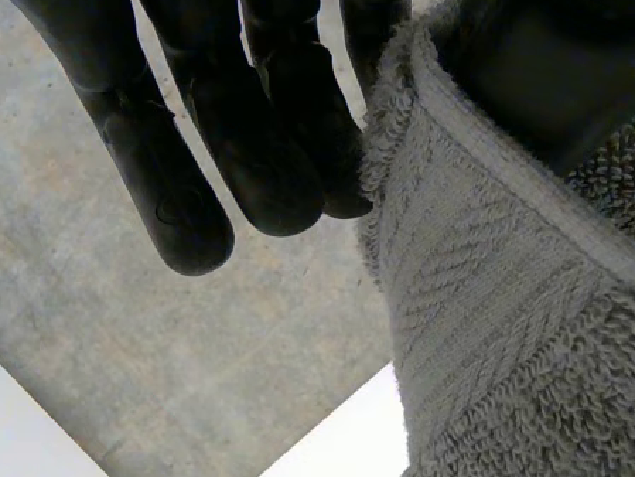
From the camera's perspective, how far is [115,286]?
63.2 centimetres

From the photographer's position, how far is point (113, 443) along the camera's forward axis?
0.634 m

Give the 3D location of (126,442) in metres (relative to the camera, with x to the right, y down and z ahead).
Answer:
(-0.216, 0.232, 0.635)

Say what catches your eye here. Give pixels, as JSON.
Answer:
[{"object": "towel", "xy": [542, 387]}]

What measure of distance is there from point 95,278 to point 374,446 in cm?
35.3

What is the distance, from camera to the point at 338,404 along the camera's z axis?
2.174 ft

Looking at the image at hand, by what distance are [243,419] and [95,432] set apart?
164 millimetres

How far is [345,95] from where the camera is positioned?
2.173 ft

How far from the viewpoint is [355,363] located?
0.665 metres

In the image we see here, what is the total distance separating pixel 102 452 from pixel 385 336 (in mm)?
350

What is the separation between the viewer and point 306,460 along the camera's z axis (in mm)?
600

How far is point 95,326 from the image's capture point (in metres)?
0.630

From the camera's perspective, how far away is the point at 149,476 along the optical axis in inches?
25.13

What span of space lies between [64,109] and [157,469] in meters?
0.414

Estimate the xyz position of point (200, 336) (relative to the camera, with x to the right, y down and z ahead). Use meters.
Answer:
(-0.134, 0.113, 0.644)

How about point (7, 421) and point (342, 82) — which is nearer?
point (7, 421)
